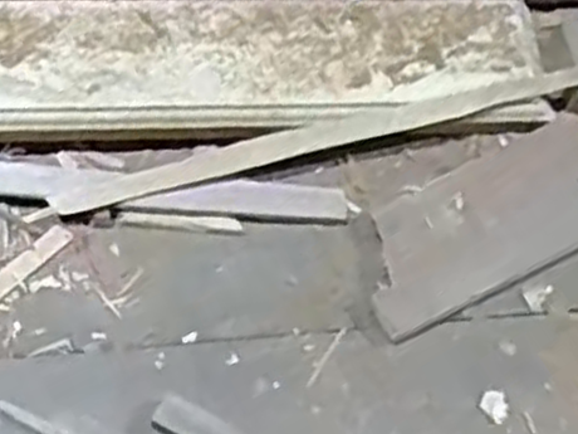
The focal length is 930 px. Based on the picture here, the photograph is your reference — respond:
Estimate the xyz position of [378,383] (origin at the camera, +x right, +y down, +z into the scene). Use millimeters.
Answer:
(58, 107, 607)

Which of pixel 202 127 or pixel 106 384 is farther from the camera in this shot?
pixel 202 127

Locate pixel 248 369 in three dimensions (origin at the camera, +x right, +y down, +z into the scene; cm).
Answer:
(-2.6, 9.8, 59.7)

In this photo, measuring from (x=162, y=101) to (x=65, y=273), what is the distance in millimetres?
136

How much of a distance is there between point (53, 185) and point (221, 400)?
187 mm

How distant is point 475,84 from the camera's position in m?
0.69

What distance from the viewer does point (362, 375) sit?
1.991ft

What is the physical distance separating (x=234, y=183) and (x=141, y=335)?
0.13 metres

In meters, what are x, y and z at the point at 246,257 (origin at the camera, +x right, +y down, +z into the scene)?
(-0.029, 0.027, 0.631)

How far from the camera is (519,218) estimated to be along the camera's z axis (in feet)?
2.16

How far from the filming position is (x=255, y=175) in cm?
65.4

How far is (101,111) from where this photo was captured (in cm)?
63.5

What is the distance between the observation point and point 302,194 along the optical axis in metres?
0.66

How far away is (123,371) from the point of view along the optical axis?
22.76 inches

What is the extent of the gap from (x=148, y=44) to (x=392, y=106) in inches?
6.85

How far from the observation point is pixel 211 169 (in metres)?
0.65

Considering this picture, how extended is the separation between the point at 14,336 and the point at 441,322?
27.9 cm

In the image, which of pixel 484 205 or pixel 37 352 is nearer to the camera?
pixel 37 352

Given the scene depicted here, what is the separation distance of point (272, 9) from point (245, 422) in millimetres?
298

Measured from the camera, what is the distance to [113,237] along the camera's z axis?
622mm
